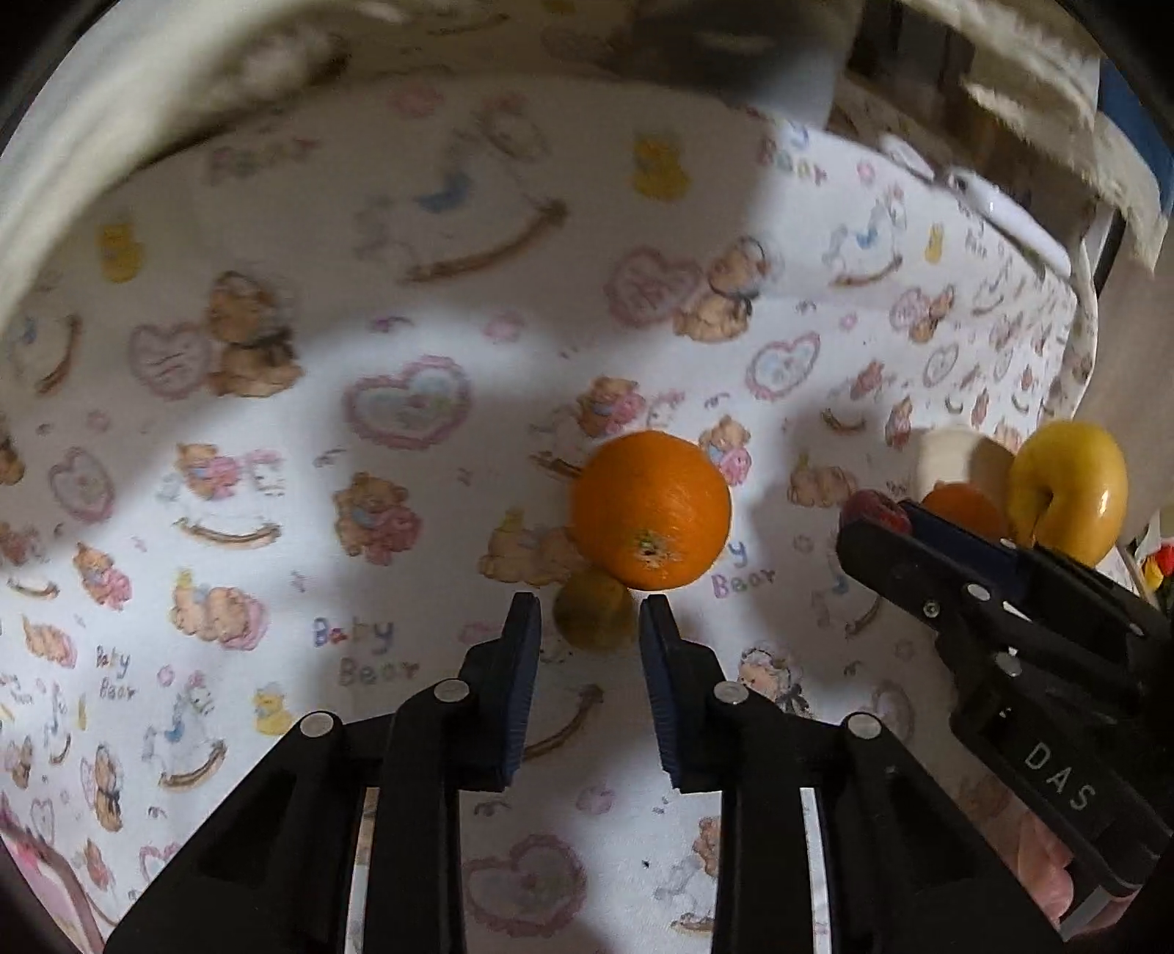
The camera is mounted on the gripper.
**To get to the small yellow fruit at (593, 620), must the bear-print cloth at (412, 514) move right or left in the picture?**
Right

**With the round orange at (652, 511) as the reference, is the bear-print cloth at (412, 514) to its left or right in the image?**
Left

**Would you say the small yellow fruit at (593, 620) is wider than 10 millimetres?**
Yes

